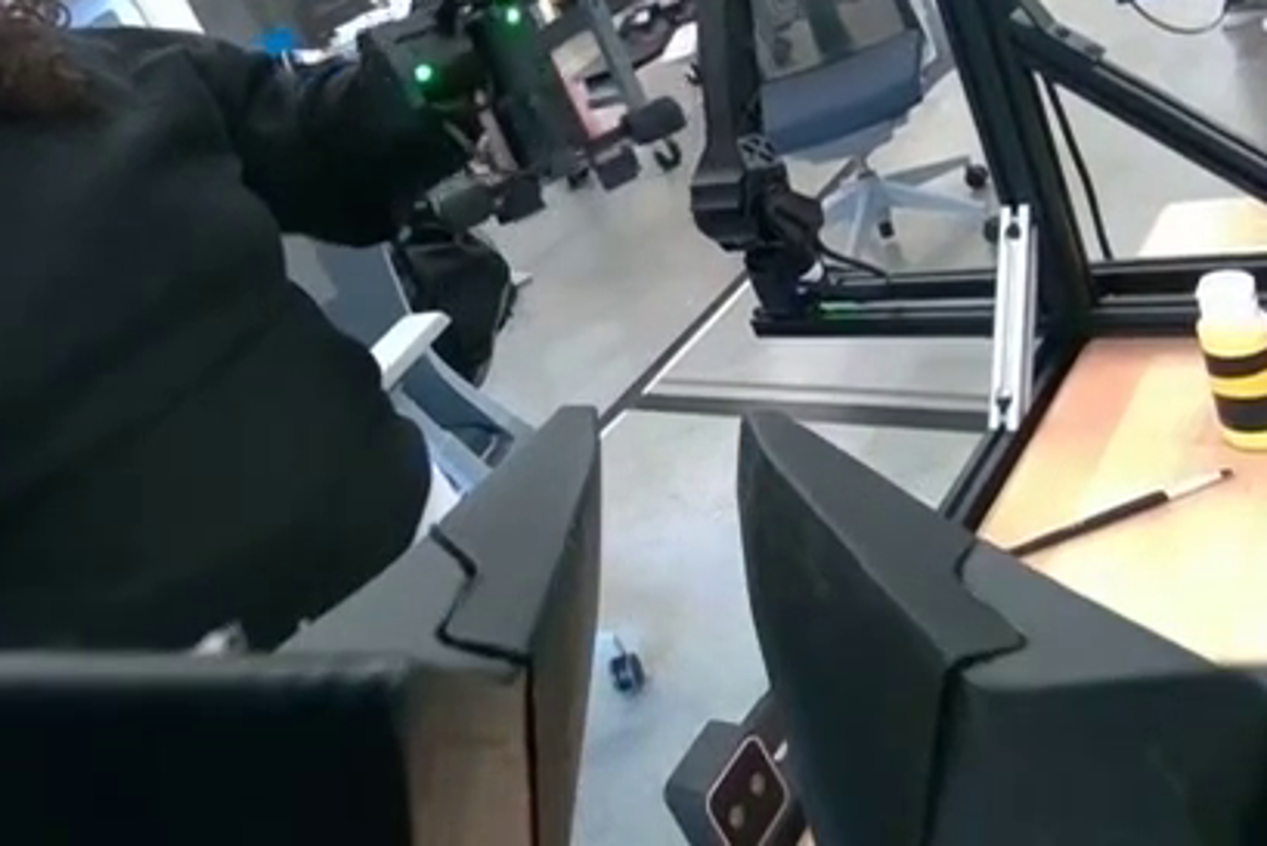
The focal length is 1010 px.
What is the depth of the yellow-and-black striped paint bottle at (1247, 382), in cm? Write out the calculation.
Physical span ≈ 10.3 cm
Edges: (1219, 270), (1264, 448)
Apparent span = √((1264 − 1219)² + (448 − 270)²) = 184 px
Distance from the camera = focal length × physical span / apparent span = 1010 × 10.3 / 184 = 56.5 cm
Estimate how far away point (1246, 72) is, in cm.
277.5
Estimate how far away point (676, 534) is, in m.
2.13
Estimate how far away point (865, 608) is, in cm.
7.2
